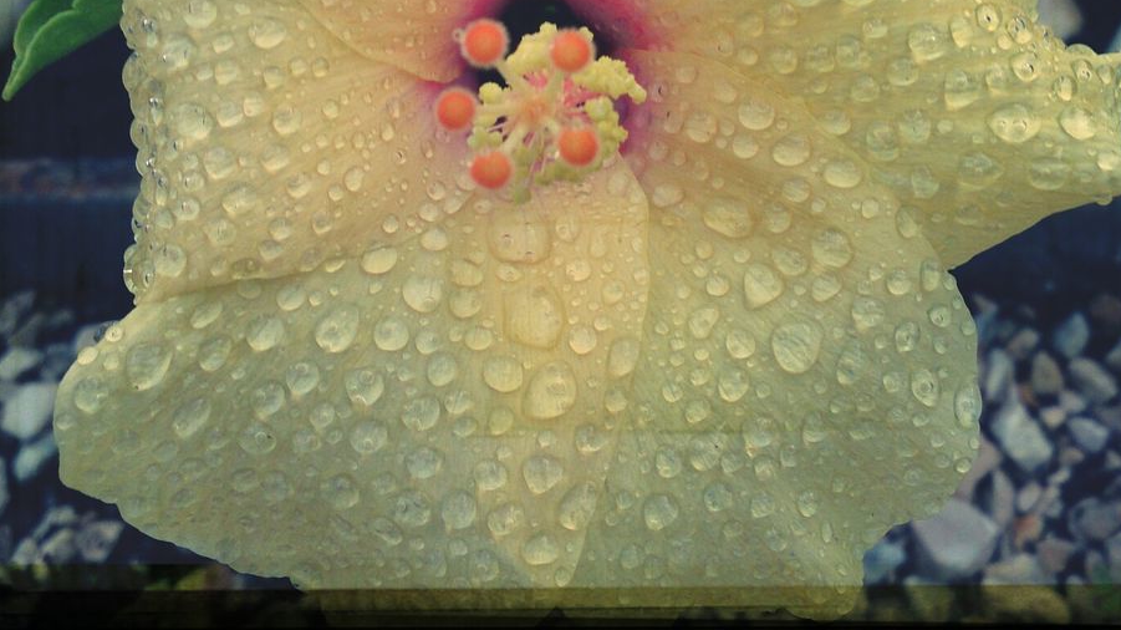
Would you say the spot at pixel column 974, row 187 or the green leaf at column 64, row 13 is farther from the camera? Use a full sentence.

Of the pair the spot at pixel column 974, row 187 and the green leaf at column 64, row 13, the one farther out is the green leaf at column 64, row 13.

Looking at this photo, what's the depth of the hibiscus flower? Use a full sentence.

In this image, the depth of the hibiscus flower is roughly 171 mm.

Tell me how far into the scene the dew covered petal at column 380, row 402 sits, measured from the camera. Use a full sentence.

The dew covered petal at column 380, row 402 is at a depth of 168 mm.

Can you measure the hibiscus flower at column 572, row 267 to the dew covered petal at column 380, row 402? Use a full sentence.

Measured in 3D, the distance from the hibiscus flower at column 572, row 267 to the dew covered petal at column 380, row 402 is 29 mm.

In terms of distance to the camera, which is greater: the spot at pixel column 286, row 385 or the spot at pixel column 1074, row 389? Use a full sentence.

Comparing the spot at pixel column 286, row 385 with the spot at pixel column 1074, row 389, the object at greater depth is the spot at pixel column 1074, row 389.

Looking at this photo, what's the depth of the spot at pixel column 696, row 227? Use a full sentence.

In camera coordinates, the spot at pixel column 696, row 227 has a depth of 172 mm.

